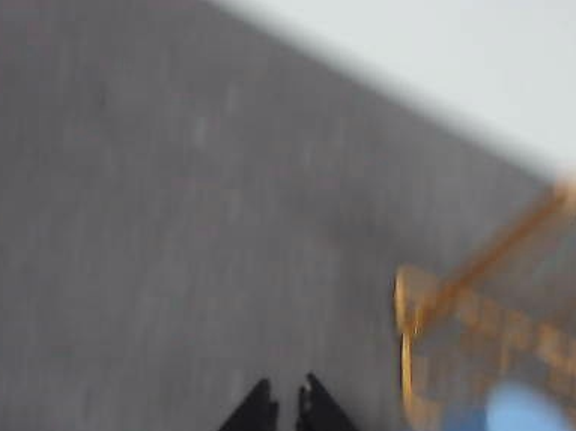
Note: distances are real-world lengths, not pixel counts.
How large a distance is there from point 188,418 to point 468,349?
24.9 cm

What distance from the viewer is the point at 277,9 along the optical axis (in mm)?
749

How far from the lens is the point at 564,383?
1.795 ft

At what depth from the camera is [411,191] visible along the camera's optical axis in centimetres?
65.3

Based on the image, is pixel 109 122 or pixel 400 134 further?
pixel 400 134

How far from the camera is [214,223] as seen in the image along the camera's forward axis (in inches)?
18.86

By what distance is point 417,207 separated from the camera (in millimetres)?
636

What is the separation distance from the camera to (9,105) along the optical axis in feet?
1.508

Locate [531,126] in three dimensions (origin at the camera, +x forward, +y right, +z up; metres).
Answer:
(0.808, 0.286, 0.104)

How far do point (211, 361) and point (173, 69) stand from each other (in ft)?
0.975

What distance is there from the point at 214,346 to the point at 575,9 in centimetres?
55.4

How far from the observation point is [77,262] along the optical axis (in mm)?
396

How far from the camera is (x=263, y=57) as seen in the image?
70.2 centimetres

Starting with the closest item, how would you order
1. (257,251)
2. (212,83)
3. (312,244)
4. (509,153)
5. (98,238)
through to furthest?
1. (98,238)
2. (257,251)
3. (312,244)
4. (212,83)
5. (509,153)

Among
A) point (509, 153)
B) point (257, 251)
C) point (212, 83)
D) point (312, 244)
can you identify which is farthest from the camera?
point (509, 153)

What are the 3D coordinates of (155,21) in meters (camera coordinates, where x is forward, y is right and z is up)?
(0.640, -0.123, 0.180)

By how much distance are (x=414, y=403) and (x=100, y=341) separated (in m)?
0.210

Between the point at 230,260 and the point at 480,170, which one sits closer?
the point at 230,260

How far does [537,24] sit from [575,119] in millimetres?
129

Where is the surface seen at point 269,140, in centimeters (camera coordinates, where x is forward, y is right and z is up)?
(59.3, -1.6, 6.5)

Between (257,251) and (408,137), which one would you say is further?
(408,137)

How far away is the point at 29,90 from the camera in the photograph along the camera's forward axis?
0.480 m

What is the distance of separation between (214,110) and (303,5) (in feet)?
0.749
